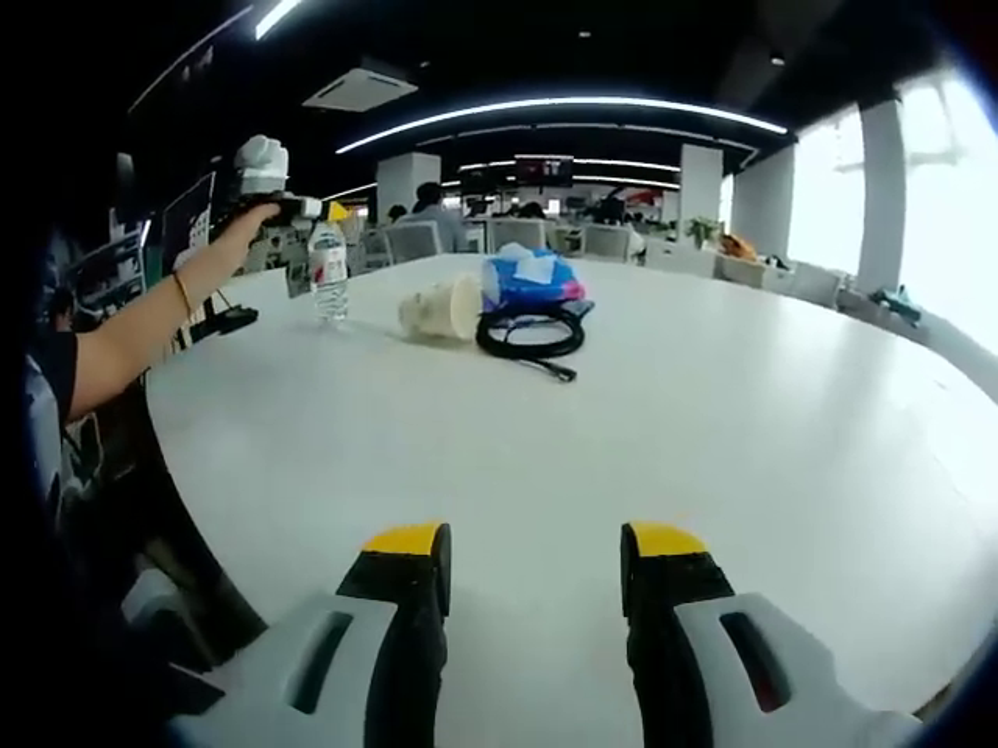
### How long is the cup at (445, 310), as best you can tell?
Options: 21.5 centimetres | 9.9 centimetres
9.9 centimetres

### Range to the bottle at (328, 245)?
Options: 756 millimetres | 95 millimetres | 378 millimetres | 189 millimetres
378 millimetres

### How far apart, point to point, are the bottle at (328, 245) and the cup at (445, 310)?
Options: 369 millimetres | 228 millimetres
228 millimetres

